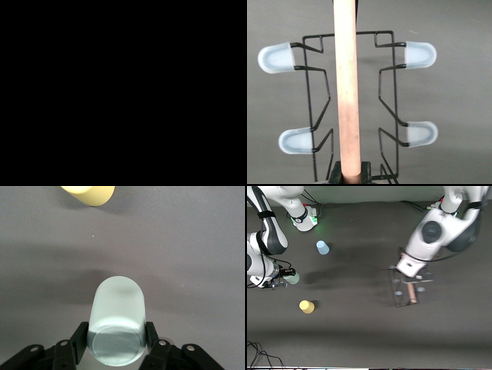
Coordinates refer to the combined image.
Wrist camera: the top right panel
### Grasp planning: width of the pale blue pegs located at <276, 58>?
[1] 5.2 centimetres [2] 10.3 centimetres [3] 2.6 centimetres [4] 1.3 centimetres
[3] 2.6 centimetres

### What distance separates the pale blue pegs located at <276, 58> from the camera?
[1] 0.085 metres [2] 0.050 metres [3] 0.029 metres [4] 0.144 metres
[4] 0.144 metres

